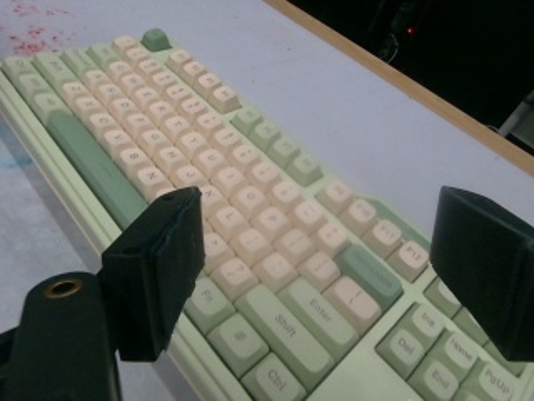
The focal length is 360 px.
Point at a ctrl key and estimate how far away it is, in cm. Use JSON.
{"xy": [271, 383], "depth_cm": 14.5}
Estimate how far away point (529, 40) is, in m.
1.362
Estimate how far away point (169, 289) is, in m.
0.077
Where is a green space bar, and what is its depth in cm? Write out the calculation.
Location: (109, 184)
Endpoints: (82, 175), (108, 156)
Span in pixels = √((108 − 82)² + (175 − 156)²) = 32 px
True span ≈ 1.7 cm
Depth = focal length × true span / span in pixels = 360 × 1.7 / 32 = 19.1 cm
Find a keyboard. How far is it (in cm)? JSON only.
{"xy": [322, 318], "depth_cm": 16.8}
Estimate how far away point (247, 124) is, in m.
0.249
